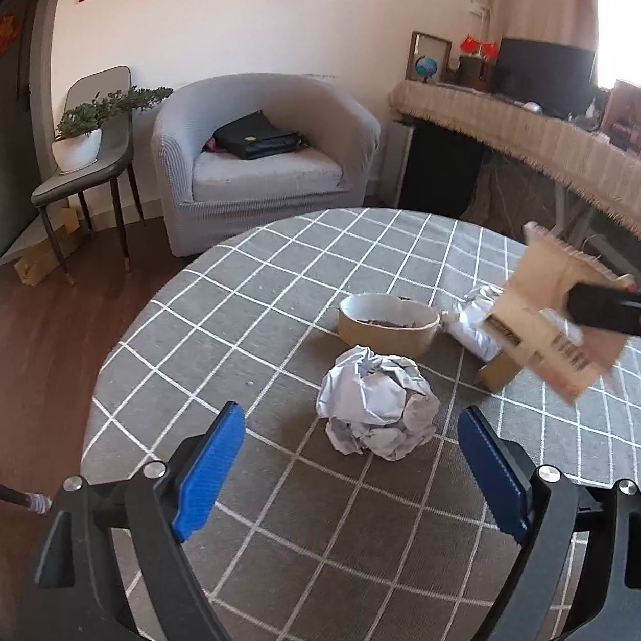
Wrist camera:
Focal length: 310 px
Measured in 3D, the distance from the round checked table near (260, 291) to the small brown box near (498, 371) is 6.5 inches.
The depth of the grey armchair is 33.5 inches.
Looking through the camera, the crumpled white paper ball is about 4.9 inches away.
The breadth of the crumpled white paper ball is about 2.1 inches.
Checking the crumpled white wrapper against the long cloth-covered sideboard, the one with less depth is the crumpled white wrapper.
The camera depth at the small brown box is 6.8 inches.
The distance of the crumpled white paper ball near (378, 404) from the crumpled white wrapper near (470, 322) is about 3.5 inches.
